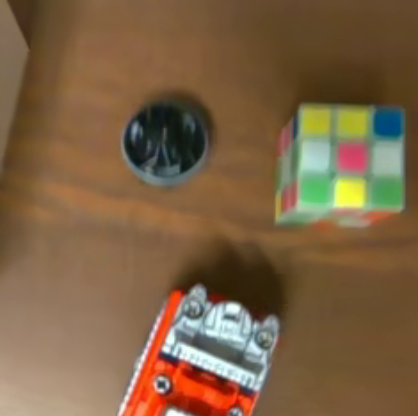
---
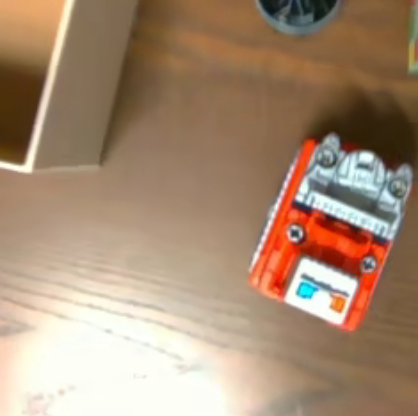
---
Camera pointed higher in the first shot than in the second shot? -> yes
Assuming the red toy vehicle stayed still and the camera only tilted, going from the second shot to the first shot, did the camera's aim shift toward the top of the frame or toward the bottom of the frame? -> toward the top of the frame
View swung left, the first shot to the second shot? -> yes
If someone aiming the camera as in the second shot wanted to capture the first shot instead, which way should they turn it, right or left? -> right
